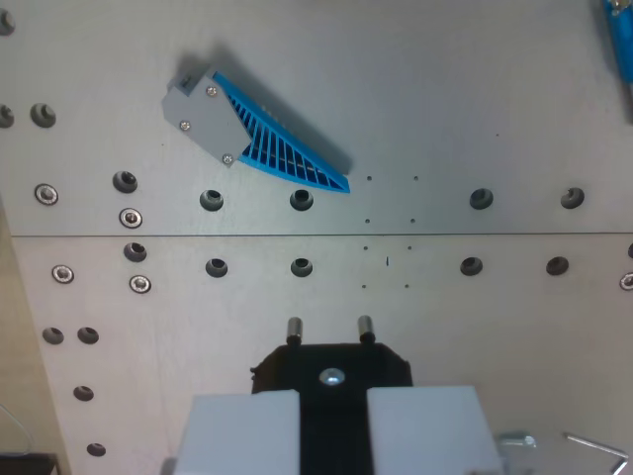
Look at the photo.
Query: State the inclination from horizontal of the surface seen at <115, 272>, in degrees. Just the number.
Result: 0
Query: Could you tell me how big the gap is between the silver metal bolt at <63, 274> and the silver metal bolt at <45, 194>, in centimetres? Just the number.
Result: 5.6
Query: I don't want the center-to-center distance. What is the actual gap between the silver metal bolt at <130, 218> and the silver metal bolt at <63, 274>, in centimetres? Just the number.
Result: 6.4
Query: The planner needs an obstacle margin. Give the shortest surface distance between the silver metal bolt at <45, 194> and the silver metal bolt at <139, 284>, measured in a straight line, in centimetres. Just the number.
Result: 8.4
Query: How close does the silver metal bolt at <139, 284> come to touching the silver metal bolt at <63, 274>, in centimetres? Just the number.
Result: 4.5
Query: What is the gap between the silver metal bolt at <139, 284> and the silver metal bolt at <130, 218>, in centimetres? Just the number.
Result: 4.5
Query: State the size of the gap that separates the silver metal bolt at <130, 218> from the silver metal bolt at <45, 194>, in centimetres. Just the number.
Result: 4.6
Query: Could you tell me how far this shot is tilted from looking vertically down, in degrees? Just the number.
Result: 27
